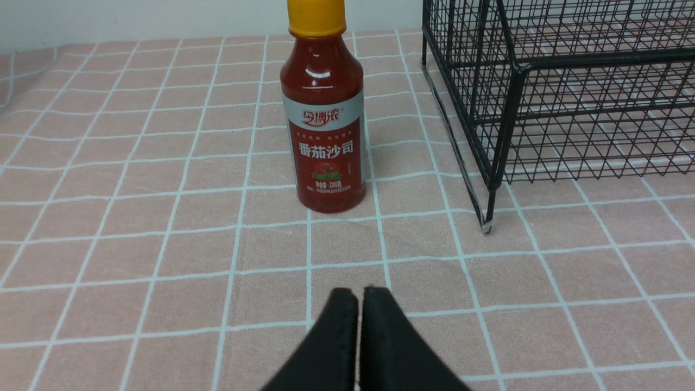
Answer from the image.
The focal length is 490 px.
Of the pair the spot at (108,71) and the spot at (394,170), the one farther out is the spot at (108,71).
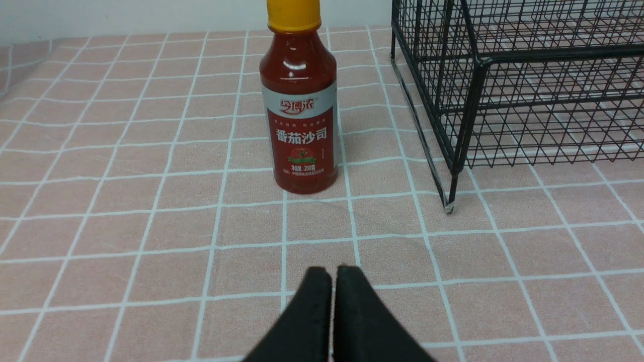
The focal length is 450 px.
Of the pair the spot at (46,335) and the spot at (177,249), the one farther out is the spot at (177,249).
